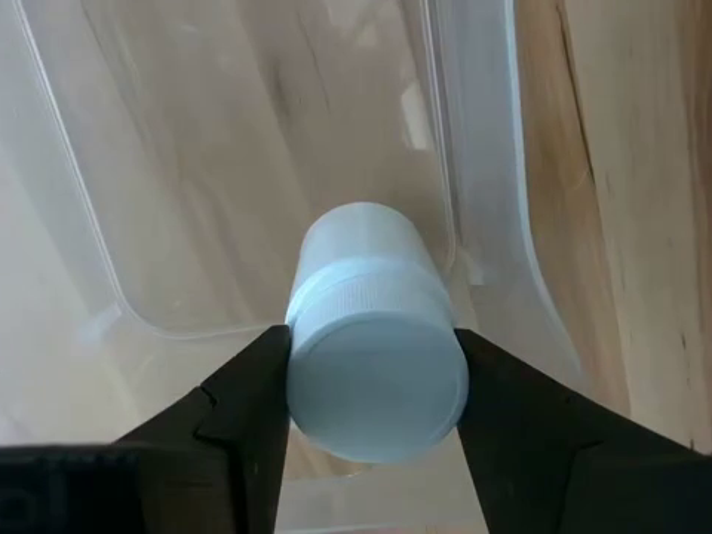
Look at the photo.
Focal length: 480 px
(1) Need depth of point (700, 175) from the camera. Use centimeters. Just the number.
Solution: 15.0
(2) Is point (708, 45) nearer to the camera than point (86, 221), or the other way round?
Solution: point (708, 45)
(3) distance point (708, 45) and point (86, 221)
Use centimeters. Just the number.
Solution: 19.9
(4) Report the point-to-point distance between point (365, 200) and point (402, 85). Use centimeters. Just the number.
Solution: 3.7
